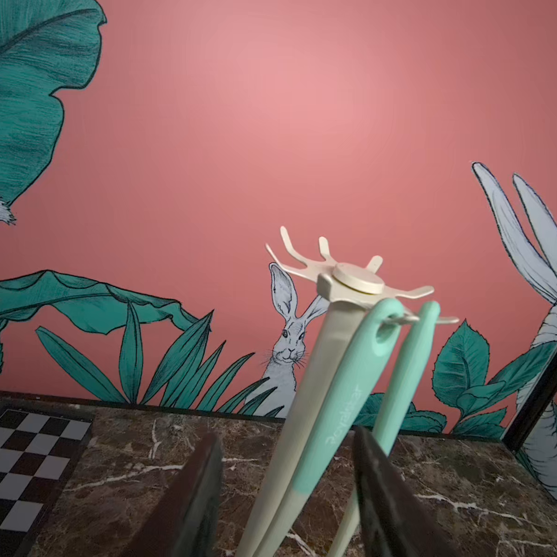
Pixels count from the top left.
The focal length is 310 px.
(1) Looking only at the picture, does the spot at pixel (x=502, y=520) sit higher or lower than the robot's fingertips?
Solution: lower
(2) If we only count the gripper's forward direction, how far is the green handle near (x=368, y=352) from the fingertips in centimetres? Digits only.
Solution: 4.0
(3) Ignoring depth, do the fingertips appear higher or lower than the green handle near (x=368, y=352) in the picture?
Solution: lower
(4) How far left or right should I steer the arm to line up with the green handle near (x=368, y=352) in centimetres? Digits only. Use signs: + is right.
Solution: 3.5
